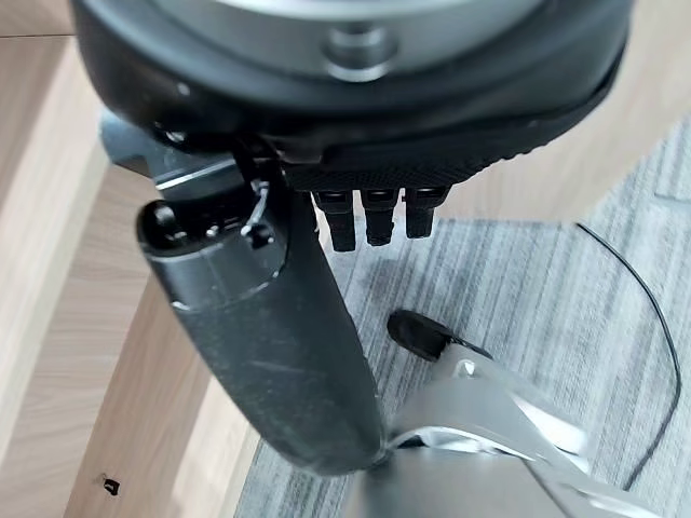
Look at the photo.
Taking depth into account, the point at x=275, y=500 and the point at x=166, y=122 are 72.8 centimeters apart.
Taking depth into account, the point at x=613, y=403 and the point at x=595, y=464 are 9.8 centimeters apart.
Taking depth into account, the point at x=661, y=331 and the point at x=54, y=273 are 75.6 centimeters apart.
The depth of the point at x=595, y=464 is 50.1 centimeters.
Seen from the camera, of the point at x=166, y=122 and the point at x=275, y=500 the further one is the point at x=275, y=500.
